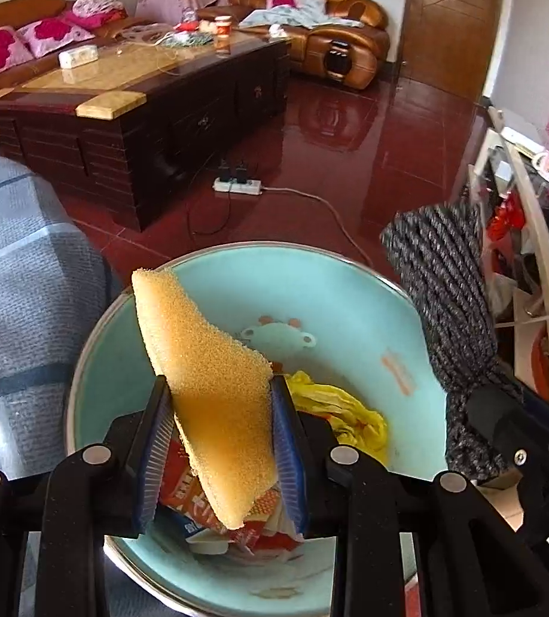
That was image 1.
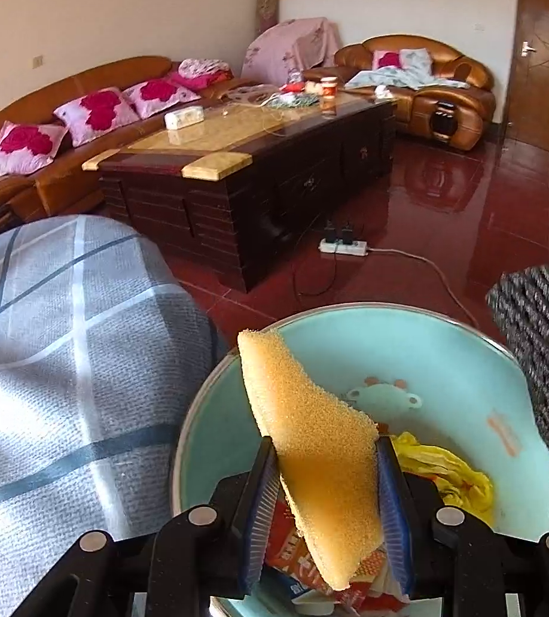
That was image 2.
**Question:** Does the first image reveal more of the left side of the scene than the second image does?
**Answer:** no

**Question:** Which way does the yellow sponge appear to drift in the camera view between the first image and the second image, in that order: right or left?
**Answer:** right

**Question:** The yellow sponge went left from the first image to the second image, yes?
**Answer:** no

